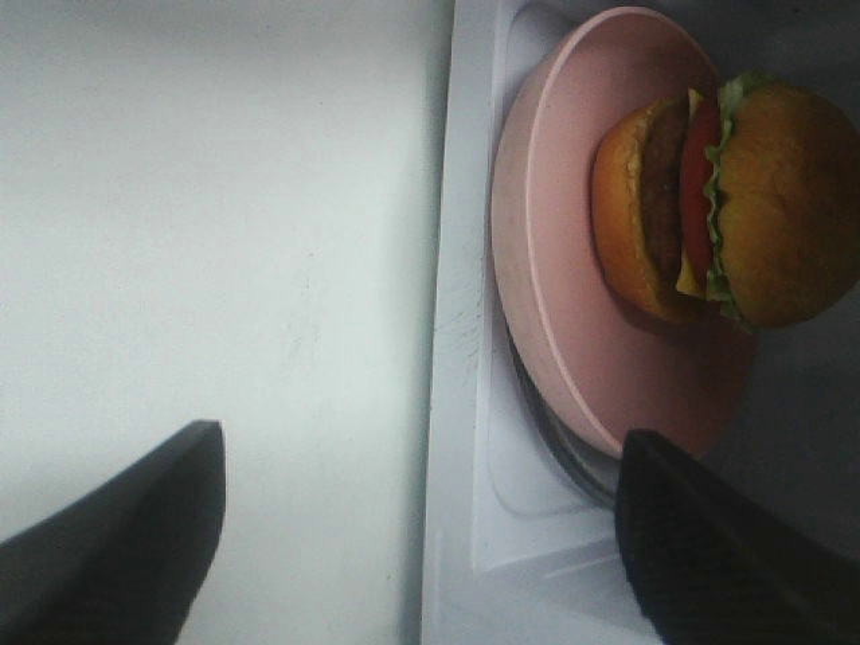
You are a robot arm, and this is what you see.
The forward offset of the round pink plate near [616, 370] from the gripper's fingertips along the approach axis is eighteen centimetres.
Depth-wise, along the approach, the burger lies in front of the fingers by sixteen centimetres.
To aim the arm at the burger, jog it twelve centimetres right and two centimetres up.
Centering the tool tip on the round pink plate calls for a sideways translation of nine centimetres right.
